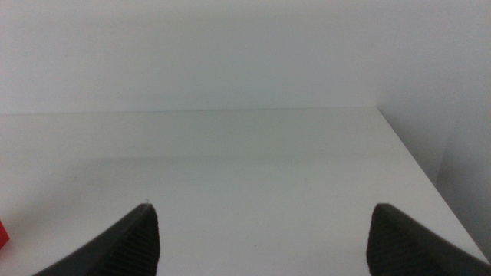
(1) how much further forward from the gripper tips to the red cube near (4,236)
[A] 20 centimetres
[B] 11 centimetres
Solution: [A] 20 centimetres
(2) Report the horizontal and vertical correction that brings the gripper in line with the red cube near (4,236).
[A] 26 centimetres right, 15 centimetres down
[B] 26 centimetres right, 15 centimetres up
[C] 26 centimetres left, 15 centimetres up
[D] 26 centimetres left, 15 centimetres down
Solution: [D] 26 centimetres left, 15 centimetres down
